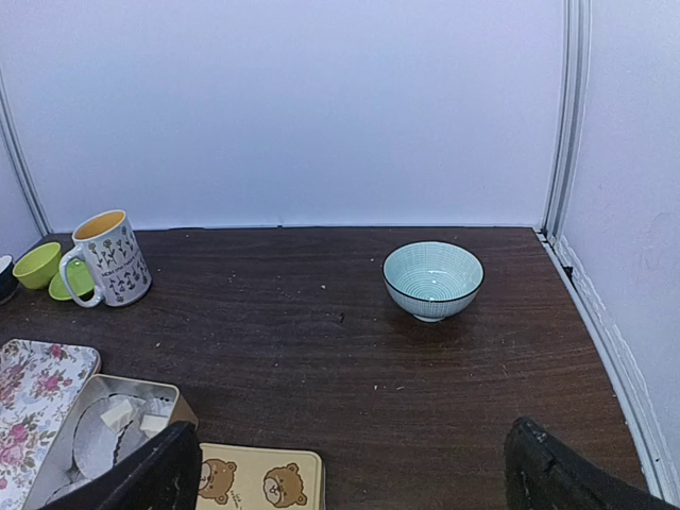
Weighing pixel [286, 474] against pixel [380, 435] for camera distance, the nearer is pixel [286, 474].
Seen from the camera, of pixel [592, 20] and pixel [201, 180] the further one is pixel [201, 180].
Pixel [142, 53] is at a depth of 494 mm.
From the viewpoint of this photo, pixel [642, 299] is 321 mm away.
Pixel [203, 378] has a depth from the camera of 348 mm.
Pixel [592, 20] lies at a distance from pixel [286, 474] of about 648 mm.
